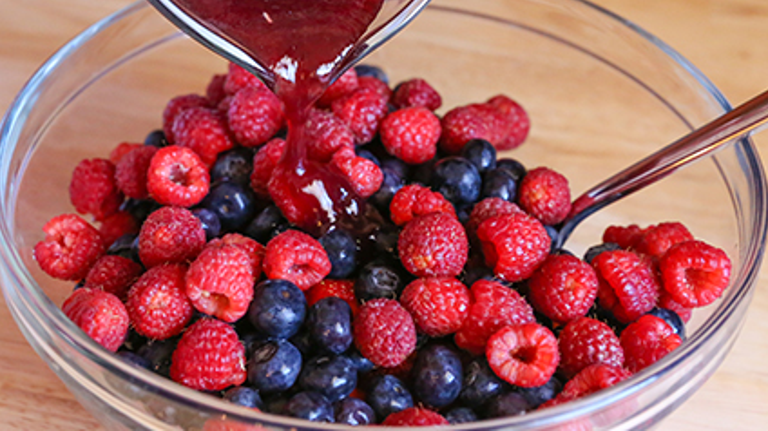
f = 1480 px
From the lens, the metal spoon @ (x=736, y=127) is about 39.9 centimeters away.
The camera sees the point at (x=676, y=73) at a depth of 47.2 centimeters.
In the real scene, the raspberry @ (x=491, y=314) and the metal spoon @ (x=736, y=127) are separated by 8.3 centimeters, point to point.
A straight line from the point at (x=480, y=272) to the point at (x=252, y=129) would be 8.4 centimeters long.
Measured in 3D, the distance from the point at (x=676, y=73) to the point at (x=19, y=51) is 23.9 centimeters.
